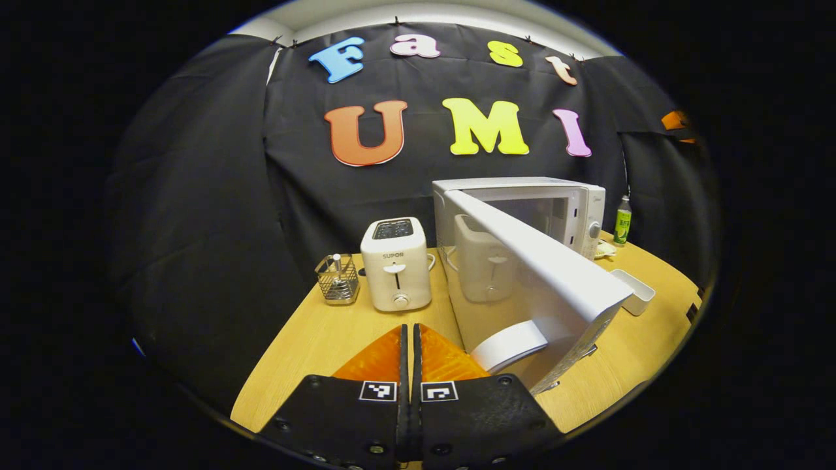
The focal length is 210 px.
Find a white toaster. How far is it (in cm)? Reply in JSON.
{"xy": [393, 245], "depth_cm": 33.8}
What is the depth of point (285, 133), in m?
0.564
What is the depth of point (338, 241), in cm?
73.8
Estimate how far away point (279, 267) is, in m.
0.630
